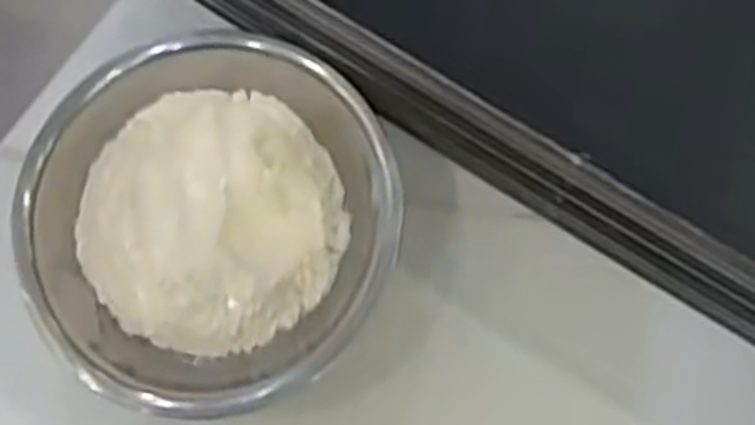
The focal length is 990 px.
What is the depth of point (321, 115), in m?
0.46
